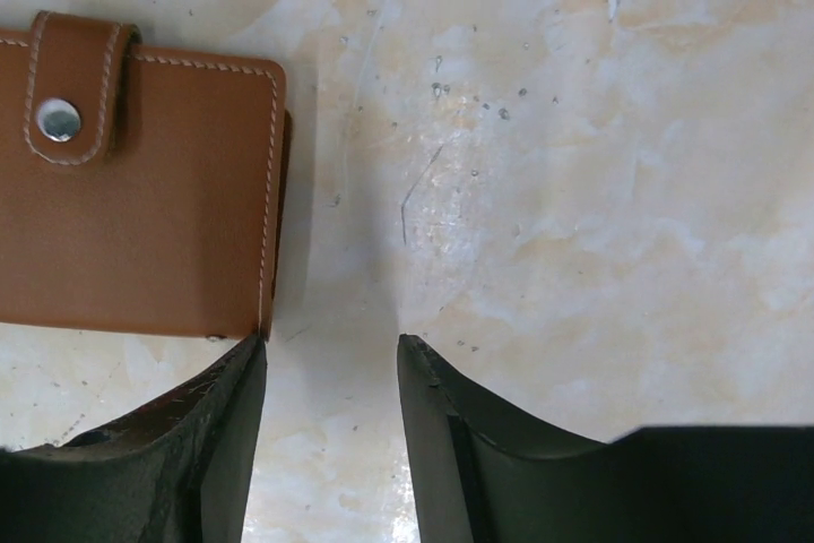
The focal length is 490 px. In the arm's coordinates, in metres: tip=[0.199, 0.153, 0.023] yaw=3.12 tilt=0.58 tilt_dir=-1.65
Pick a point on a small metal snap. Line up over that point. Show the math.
Small metal snap: at (58, 115)
Spot straight below the gripper: (332, 326)
Gap right in the picture ≈ -0.062 m
Gap up in the picture ≈ 0.065 m
Picture right, in the arm's axes = (cos(yaw), sin(yaw)) = (cos(3.12), sin(3.12)) = (-1.000, 0.022)
Picture up, in the arm's axes = (-sin(yaw), cos(yaw)) = (-0.022, -1.000)
Move = gap right × picture right + gap up × picture up = -0.062 × (-1.000, 0.022) + 0.065 × (-0.022, -1.000) = (0.061, -0.066) m
Goal = tip + move = (0.199, 0.153) + (0.061, -0.066) = (0.260, 0.087) m
Distance to move = √(0.061² + (-0.066)²) = 0.090 m
Already lined up (within 0.02 m)? 0.090 ≥ 0.02, so no
